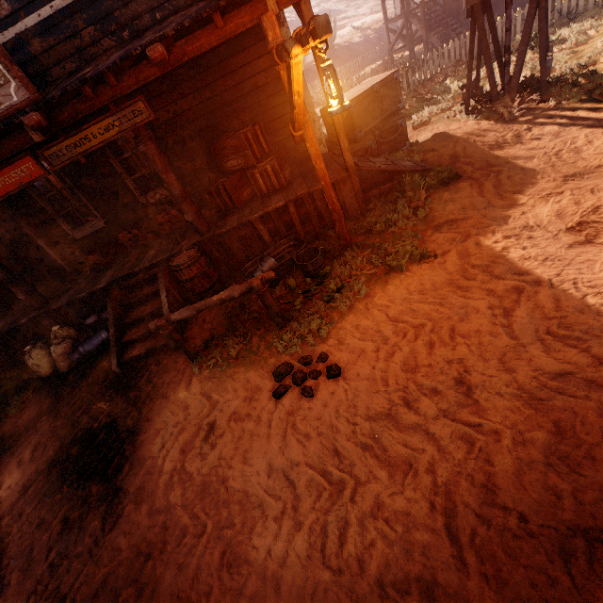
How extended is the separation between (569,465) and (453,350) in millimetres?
1279

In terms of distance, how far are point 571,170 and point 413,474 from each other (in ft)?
17.5

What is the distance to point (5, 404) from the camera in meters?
6.07

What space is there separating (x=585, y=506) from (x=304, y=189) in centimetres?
541

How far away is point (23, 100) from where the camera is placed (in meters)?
4.31

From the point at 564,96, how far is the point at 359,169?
5.01 meters

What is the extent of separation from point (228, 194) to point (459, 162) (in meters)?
4.70

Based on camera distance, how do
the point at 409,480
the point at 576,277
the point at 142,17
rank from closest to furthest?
the point at 409,480 < the point at 576,277 < the point at 142,17

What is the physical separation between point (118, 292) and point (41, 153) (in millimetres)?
2548

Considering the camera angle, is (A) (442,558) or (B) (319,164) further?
(B) (319,164)

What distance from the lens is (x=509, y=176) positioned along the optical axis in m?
5.32

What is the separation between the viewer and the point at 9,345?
6.88 m

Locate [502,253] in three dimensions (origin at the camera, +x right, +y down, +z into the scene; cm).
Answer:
(268, -63, 402)

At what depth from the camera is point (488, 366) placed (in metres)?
3.00

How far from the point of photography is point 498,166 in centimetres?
565

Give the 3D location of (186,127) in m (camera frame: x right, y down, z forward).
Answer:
(-2.47, -3.73, 6.46)

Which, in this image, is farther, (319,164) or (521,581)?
(319,164)

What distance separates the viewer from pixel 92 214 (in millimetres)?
7398

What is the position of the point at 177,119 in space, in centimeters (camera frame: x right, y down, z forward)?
(-261, -384, 635)

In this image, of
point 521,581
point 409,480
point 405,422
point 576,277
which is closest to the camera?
point 521,581

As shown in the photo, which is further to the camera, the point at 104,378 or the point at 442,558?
the point at 104,378

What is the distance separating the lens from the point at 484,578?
6.50 feet

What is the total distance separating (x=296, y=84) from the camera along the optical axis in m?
3.29
